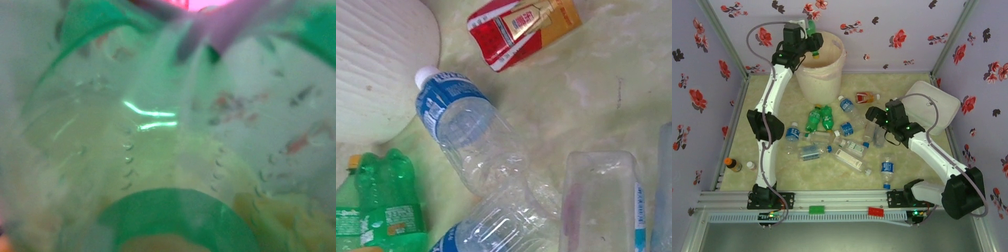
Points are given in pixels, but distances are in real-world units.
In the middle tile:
Q: How far is pixel [575, 234] away from pixel [437, 166]?
A: Roughly 20.8 cm.
Q: Pixel [384, 88] is how far from pixel [539, 221]?
A: Roughly 23.5 cm.
Q: Estimate depth: pixel [614, 68].
A: Roughly 25.5 cm.
Q: How much distance separates the camera from pixel [384, 88]?
A: Roughly 34.6 cm.
Q: From this vantage point, how far off is pixel [437, 166]?
A: Roughly 35.2 cm.
Q: What depth would a depth sensor at the camera report for pixel [456, 201]?
A: Roughly 32.2 cm.
